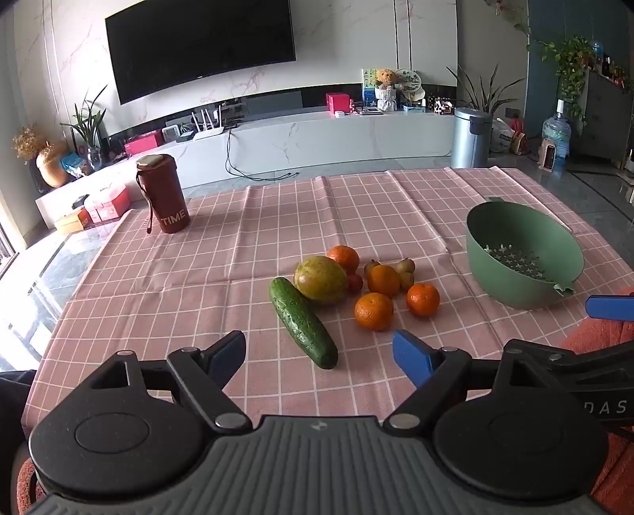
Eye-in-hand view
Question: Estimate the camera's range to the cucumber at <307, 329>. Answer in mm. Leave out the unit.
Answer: 325

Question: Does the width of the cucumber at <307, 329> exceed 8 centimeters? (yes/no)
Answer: no

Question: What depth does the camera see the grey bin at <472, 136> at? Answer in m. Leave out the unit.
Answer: 1.460

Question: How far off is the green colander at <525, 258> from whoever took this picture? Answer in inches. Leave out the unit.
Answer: 16.6

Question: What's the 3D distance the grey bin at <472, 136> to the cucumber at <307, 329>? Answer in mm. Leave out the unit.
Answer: 1679

